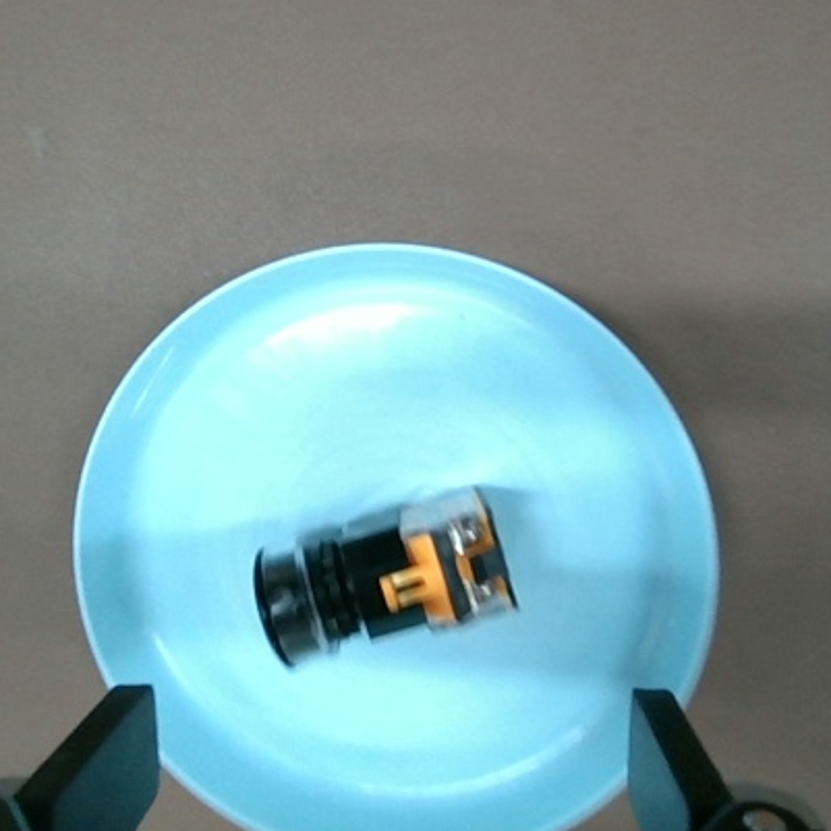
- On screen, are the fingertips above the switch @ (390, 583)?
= no
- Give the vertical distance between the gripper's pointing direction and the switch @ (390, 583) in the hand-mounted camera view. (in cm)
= up: 1.8
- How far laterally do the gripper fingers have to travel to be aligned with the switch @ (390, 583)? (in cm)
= left: 0.4
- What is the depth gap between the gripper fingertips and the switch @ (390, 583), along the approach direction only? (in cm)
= 4.7
